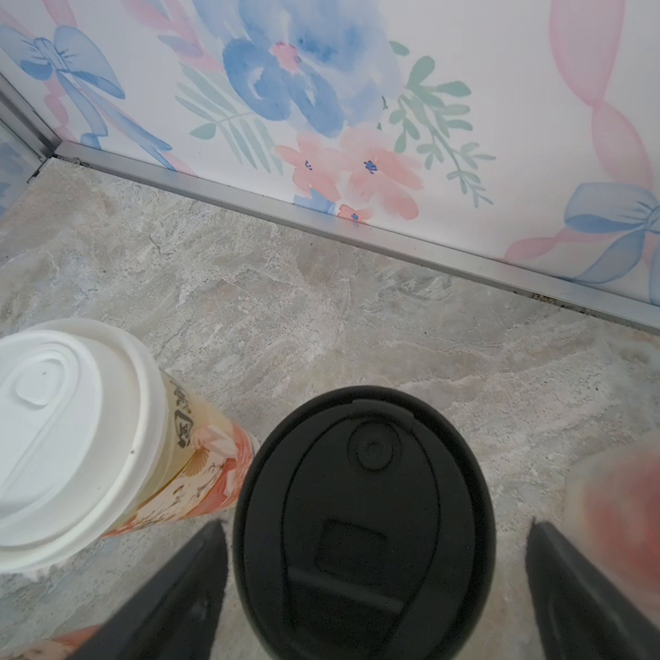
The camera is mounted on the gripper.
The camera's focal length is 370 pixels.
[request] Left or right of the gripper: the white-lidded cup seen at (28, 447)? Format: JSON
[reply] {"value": "left"}
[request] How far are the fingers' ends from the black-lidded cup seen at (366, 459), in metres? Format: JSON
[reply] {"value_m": 0.028}
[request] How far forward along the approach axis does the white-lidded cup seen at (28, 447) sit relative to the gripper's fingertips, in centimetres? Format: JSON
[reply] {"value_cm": 3.5}
